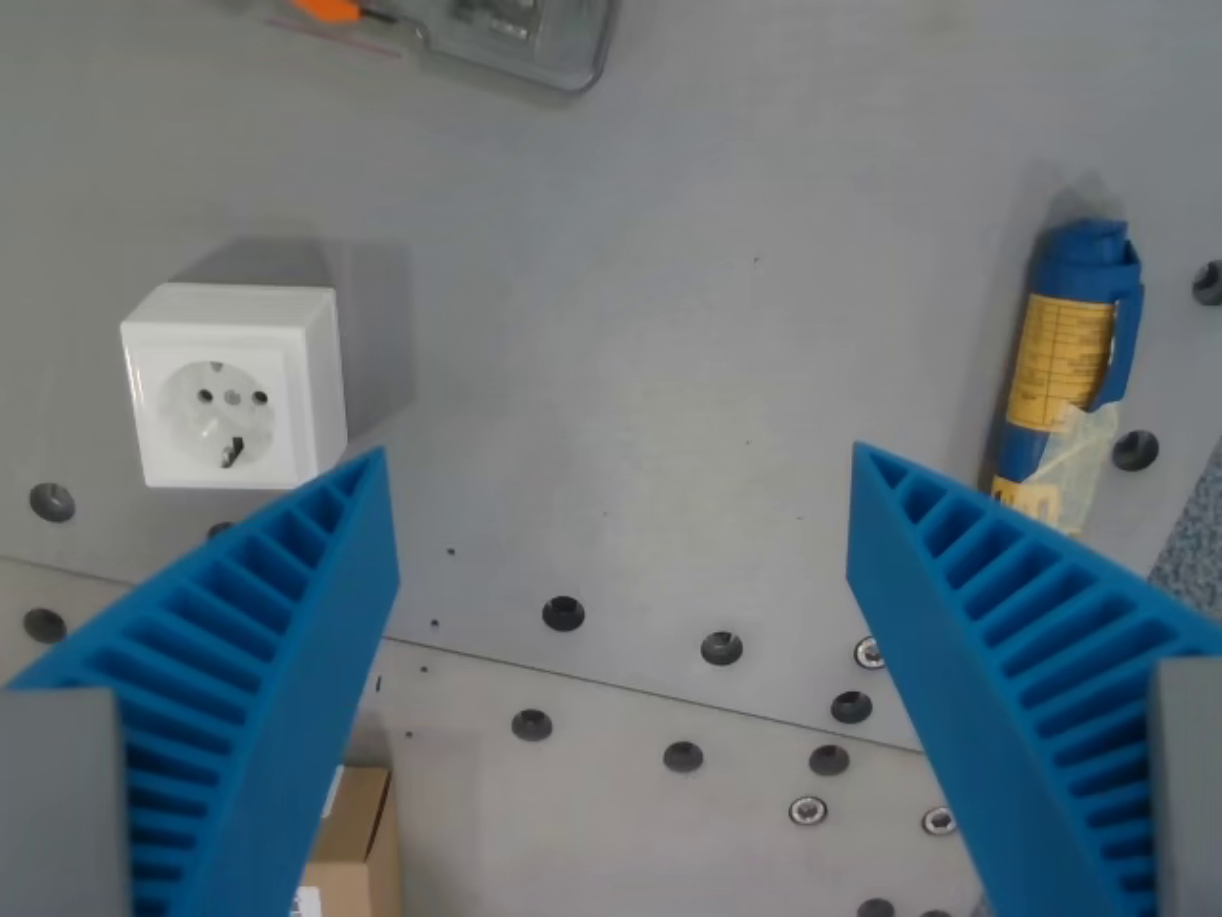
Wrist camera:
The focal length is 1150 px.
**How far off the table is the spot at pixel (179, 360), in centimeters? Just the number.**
4.7

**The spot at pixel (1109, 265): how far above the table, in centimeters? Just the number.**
2.1

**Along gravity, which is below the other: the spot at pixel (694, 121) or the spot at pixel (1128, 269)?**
spot at pixel (694, 121)

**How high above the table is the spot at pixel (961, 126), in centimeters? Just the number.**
0.0

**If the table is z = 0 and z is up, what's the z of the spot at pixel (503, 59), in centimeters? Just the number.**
2.0

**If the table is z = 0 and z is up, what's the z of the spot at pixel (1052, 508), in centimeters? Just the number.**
2.8

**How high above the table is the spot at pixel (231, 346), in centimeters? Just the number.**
4.7

